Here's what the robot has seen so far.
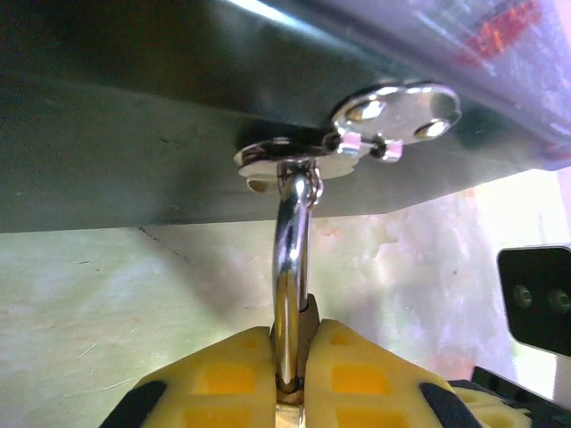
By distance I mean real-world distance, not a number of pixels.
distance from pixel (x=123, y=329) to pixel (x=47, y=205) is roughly 5 cm
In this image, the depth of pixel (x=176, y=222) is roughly 11 cm.
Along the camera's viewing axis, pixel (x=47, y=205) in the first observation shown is 7 cm out.
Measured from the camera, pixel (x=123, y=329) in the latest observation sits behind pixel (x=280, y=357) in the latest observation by 3 cm.
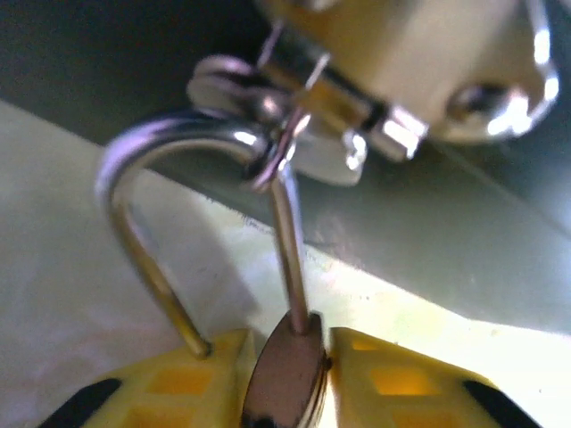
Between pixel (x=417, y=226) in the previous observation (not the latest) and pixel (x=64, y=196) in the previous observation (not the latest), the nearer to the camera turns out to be pixel (x=64, y=196) in the previous observation (not the latest).
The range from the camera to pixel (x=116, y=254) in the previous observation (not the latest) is 11 cm.
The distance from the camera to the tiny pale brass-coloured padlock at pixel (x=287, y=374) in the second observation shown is 8 cm.
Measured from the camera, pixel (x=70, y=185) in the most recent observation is 8 cm away.
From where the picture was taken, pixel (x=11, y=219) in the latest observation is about 8 cm away.
